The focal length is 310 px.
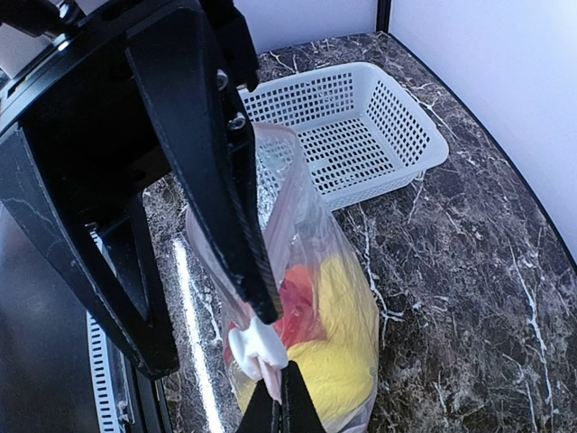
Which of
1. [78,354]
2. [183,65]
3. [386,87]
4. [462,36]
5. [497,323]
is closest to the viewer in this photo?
[183,65]

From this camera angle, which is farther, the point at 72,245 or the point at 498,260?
the point at 498,260

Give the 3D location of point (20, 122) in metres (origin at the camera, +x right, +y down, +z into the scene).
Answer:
(-0.071, -0.026, 0.061)

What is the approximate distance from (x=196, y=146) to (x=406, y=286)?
41.8cm

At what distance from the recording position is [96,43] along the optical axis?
2.41 inches

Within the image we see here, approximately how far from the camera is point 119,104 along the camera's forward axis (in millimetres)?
80

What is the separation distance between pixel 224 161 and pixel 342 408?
0.19 metres

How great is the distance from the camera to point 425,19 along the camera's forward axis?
0.61m

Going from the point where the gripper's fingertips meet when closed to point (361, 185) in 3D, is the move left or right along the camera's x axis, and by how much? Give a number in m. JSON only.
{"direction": "right", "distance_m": 0.101}

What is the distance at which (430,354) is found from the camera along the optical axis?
35.8cm

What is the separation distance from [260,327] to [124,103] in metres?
0.08

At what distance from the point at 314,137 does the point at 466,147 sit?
306 millimetres

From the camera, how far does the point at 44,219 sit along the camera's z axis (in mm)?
61

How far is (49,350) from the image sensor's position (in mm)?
404

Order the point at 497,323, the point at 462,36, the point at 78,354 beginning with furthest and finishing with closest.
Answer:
the point at 462,36
the point at 78,354
the point at 497,323

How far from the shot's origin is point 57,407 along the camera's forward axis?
0.35 meters

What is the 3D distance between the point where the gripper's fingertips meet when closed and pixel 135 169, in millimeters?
92

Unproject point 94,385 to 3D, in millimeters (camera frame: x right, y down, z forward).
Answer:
(-290, 263, 372)

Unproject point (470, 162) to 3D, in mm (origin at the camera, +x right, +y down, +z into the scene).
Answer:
(359, -102, 503)

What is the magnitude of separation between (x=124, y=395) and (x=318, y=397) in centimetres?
34.5

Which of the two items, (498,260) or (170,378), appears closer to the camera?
(170,378)

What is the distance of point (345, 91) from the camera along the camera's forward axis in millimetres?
544

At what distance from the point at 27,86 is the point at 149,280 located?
2.81 inches

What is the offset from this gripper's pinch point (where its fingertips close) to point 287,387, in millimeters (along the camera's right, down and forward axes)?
(2, -6, -18)

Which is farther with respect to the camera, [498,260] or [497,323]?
[498,260]

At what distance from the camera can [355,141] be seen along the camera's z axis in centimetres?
54.6

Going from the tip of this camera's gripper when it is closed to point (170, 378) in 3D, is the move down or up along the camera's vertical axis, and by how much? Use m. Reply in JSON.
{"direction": "down", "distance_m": 0.176}
